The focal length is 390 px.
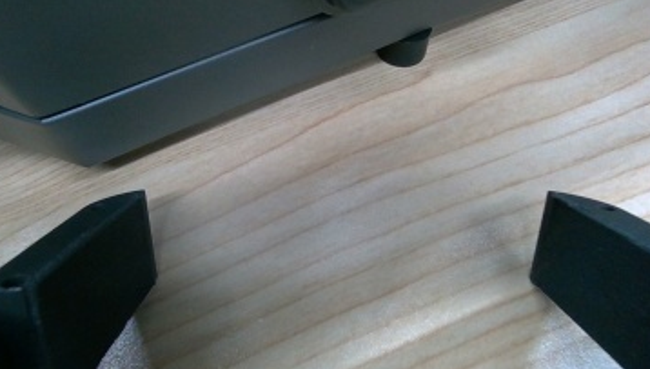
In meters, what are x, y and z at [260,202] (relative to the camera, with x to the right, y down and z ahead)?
(-0.021, 0.006, 0.125)

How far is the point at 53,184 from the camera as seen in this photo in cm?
12.3

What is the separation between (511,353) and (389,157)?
0.067 metres

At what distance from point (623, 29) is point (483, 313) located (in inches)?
5.43

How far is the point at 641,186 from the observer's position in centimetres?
13.5

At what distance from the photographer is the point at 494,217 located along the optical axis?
0.127 meters

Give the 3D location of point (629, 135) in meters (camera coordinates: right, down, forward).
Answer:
(0.106, -0.017, 0.144)

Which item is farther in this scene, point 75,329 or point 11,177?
point 11,177

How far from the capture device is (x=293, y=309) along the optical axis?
0.361 ft

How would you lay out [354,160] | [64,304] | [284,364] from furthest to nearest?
1. [354,160]
2. [284,364]
3. [64,304]

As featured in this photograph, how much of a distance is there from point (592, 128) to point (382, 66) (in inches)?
3.05

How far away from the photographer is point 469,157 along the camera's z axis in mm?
136

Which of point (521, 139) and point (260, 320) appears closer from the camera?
point (260, 320)

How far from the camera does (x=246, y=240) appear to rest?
0.118 metres

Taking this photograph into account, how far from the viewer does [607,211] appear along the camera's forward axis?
80mm

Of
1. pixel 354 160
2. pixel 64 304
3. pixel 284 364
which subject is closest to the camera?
pixel 64 304

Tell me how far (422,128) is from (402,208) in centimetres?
3.2

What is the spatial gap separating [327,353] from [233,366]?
0.083 feet

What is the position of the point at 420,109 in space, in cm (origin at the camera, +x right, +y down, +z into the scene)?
(3.4, -2.7, 14.4)

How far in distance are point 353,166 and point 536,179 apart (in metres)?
0.061

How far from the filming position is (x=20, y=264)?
0.199 ft

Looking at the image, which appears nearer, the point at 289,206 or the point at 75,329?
the point at 75,329

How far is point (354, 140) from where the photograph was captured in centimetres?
13.7
